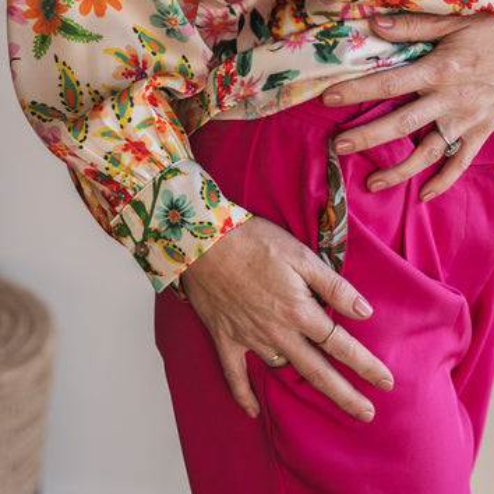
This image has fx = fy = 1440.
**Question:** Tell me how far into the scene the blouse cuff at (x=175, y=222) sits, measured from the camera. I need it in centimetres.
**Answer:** 111.2cm

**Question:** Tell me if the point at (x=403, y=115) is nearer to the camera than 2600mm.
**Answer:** yes

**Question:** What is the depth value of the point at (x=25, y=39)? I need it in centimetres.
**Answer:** 114.4cm

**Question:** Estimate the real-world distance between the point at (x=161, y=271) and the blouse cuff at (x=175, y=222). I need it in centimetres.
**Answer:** 4.3cm

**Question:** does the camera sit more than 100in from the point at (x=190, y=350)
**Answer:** no

